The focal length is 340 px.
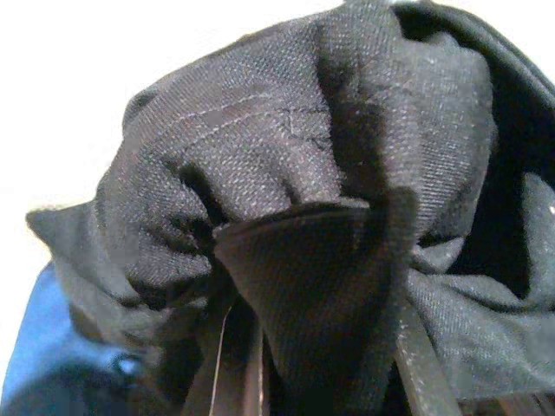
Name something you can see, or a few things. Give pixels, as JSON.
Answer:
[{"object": "black cloth", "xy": [295, 198]}]

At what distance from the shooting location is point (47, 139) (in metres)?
0.339
